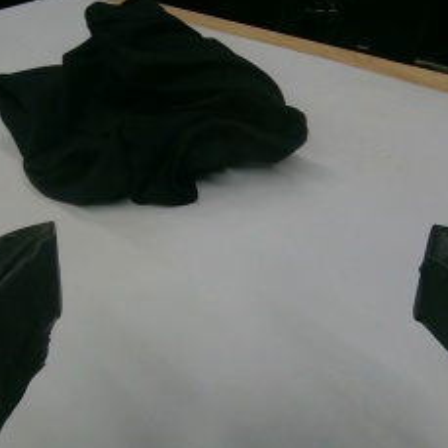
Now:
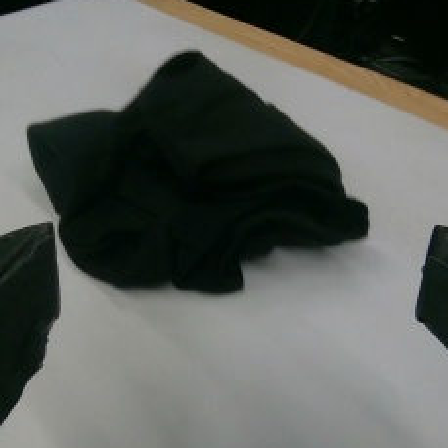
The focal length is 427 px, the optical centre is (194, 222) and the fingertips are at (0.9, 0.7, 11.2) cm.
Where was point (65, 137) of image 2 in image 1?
[27, 82]
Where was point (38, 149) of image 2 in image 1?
[3, 99]
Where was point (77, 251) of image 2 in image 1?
[40, 178]
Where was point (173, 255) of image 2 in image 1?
[126, 162]
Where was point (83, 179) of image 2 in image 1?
[44, 113]
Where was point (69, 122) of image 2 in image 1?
[32, 72]
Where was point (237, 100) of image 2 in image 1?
[179, 32]
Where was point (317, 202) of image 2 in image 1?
[258, 111]
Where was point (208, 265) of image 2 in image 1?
[160, 172]
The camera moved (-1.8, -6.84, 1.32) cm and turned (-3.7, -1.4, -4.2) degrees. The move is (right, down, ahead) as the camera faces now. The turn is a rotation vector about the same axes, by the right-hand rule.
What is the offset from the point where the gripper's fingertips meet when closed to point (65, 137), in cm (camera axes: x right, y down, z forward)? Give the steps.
In image 1: (27, 82)
Lens distortion: small
Without the rotation = (27, 82) rotated by (3.7, 1.4, 4.2) degrees = (47, 40)
Parallax in y = 40 - 137 = -97 px
Pixels from centre = 40 - 222 = -182 px
Depth = (focal length * move down - pixels from centre * move ahead) / parallax = (427 * (-6.84) - (-182) * 1.32) / (-97) = (-2920.68 - (-240.24)) / (-97) = -2680.44 / (-97) = 27.6 cm
Right of the camera = (x - centre x) * depth / focal length = (65 - 194) * 27.6 / 427 = -8.3 cm
Down from the camera = (y - centre y) * depth / focal length = (137 - 222) * 27.6 / 427 = -5.5 cm
From the fingertips = (right, down, depth) - fingertips = (-8.3, -5.5, 27.6) - (0.9, 0.7, 11.2) = (-9.2, -6.2, 16.4) cm
Would closing now pinch that exact spot? no
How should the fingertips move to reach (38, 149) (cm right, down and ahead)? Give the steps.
In image 1: (3, 99)
Lens distortion: small
Without the rotation = (3, 99) rotated by (3.7, 1.4, 4.2) degrees = (22, 56)
Parallax in y = 56 - 149 = -93 px
Pixels from centre = 56 - 222 = -166 px
Depth = (focal length * move down - pixels from centre * move ahead) / parallax = (427 * (-6.84) - (-166) * 1.32) / (-93) = (-2920.68 - (-219.12)) / (-93) = -2701.56 / (-93) = 29.0 cm
Right of the camera = (x - centre x) * depth / focal length = (38 - 194) * 29.0 / 427 = -10.6 cm
Down from the camera = (y - centre y) * depth / focal length = (149 - 222) * 29.0 / 427 = -5.0 cm
From the fingertips = (right, down, depth) - fingertips = (-10.6, -5.0, 29.0) - (0.9, 0.7, 11.2) = (-11.5, -5.7, 17.8) cm
Would closing now pinch that exact spot? no
